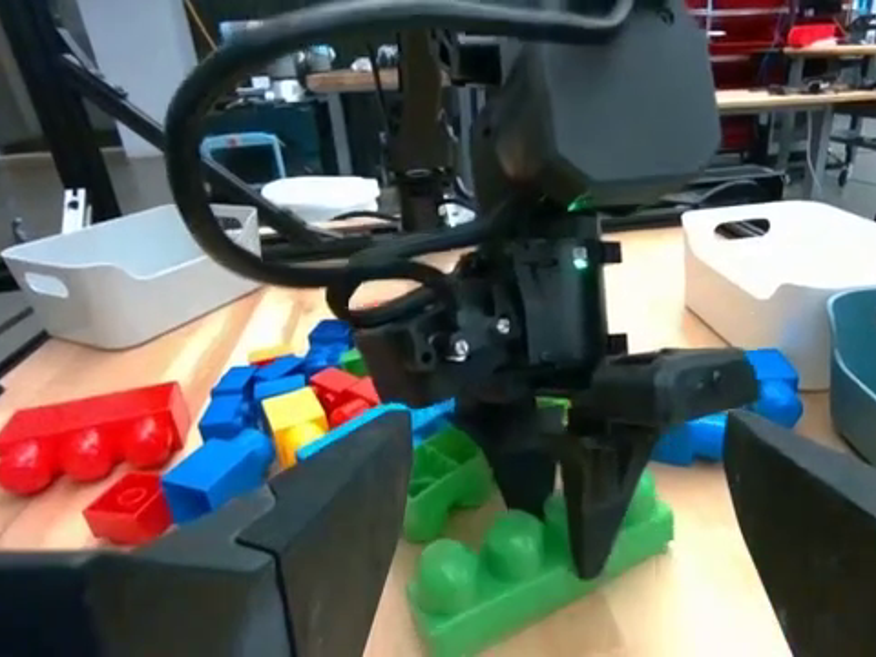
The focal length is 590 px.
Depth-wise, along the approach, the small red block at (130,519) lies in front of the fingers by 5.8in.
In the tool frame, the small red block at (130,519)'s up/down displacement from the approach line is 5.4in down.
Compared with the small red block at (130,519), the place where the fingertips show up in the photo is higher.
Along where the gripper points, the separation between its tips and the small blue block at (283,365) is 11.1in.
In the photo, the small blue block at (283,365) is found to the left of the gripper.
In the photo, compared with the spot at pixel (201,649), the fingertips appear higher.
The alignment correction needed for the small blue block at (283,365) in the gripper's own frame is 6.8in left and 4.4in down.
